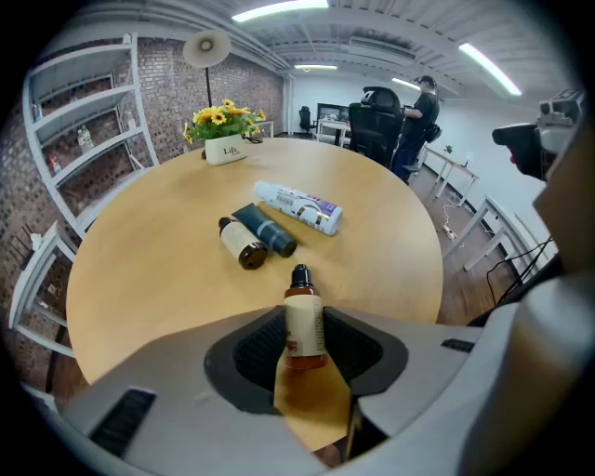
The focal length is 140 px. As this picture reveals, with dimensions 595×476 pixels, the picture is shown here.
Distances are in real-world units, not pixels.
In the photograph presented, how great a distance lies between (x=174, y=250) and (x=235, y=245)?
0.108 meters

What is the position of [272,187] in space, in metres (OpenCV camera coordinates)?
(-0.041, -0.067, 0.197)

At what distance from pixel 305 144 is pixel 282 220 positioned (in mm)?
557

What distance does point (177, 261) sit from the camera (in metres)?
0.141

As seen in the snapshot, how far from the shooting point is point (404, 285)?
0.443 ft

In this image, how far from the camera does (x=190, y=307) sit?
108 mm

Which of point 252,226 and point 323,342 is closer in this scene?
point 323,342

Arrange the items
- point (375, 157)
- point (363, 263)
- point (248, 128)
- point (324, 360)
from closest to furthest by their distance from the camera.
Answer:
1. point (324, 360)
2. point (363, 263)
3. point (248, 128)
4. point (375, 157)

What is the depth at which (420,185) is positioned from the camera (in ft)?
8.165

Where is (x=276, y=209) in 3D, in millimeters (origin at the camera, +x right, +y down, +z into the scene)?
(-39, -38, 218)

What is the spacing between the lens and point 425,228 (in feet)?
0.688

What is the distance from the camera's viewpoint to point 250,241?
13.7cm

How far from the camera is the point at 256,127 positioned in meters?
0.386

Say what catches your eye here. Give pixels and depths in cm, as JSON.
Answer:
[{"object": "amber dropper bottle", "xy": [303, 321], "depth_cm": 9.4}]

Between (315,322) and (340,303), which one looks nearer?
(315,322)

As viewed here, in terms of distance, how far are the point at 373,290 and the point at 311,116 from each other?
19.888 feet

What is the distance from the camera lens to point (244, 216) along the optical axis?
18.1 cm

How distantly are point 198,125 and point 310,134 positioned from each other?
578.0 cm
